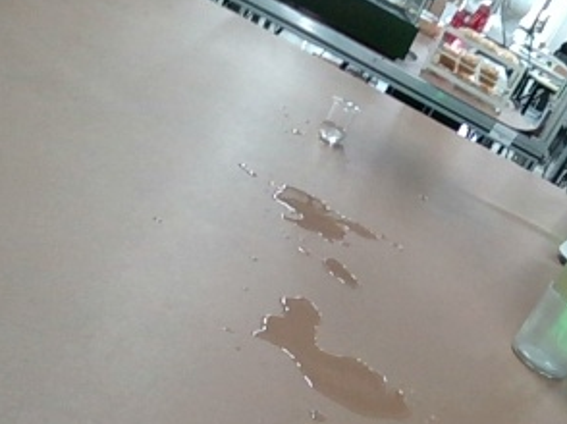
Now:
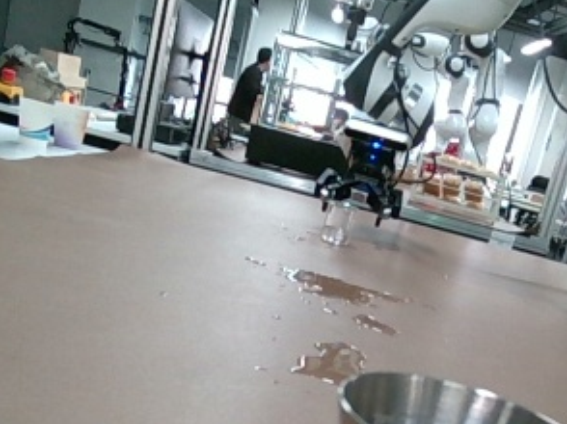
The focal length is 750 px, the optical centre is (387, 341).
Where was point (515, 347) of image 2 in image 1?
[461, 311]
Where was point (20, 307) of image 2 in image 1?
[29, 234]
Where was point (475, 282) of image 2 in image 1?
[452, 209]
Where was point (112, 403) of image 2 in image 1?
[100, 367]
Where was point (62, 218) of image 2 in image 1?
[71, 92]
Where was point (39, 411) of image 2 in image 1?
[42, 375]
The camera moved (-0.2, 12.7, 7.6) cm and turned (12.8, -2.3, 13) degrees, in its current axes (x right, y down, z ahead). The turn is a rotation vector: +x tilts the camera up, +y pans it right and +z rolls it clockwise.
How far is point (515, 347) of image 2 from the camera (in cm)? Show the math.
In image 1: (461, 311)
Lens distortion: small
Without the rotation = (461, 311) rotated by (-12.8, 2.3, -13) degrees = (503, 459)
Parallax in y = 459 - 347 = 112 px
Pixels from centre = 459 - 341 = 118 px
Depth = (focal length * move down - pixels from centre * move ahead) / parallax = (750 * 12.7 - 118 * 7.6) / 112 = (9525 - 896.8) / 112 = 8628.2 / 112 = 77.0 cm
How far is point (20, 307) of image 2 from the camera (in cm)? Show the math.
In image 1: (29, 234)
Lens distortion: small
Without the rotation = (29, 234) rotated by (-12.8, 2.3, -13) degrees = (68, 480)
Parallax in y = 480 - 307 = 173 px
Pixels from centre = 480 - 341 = 139 px
Depth = (focal length * move down - pixels from centre * move ahead) / parallax = (750 * 12.7 - 139 * 7.6) / 173 = (9525 - 1056.4) / 173 = 8468.6 / 173 = 49.0 cm
